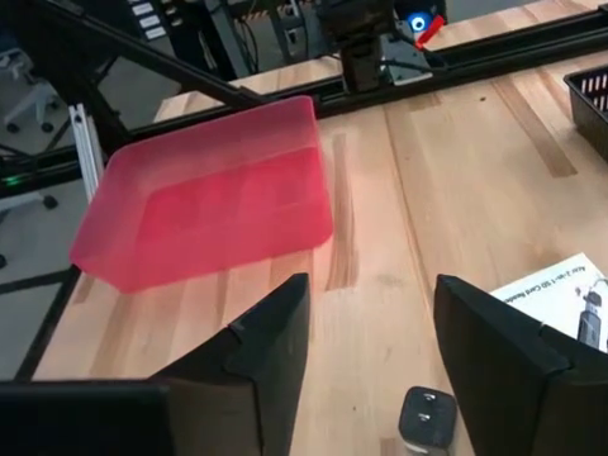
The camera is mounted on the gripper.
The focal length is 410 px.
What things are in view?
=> In view are a red bin, black gripper fingers, a small dark object, a printed white sheet, a black basket, a wooden table and a black metal frame.
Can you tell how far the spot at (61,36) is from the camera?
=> 49.7 centimetres
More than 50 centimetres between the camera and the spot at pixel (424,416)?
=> no
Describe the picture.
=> A black gripper is over a wooden tabletop with an empty red bin on the left, a small dark object between the fingers, and a printed white sheet and black basket on the right.
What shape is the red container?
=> It is roughly rectangular, with rounded corners and an open top.
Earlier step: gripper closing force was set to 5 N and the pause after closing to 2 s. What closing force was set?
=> The closing force was set to 5 N.
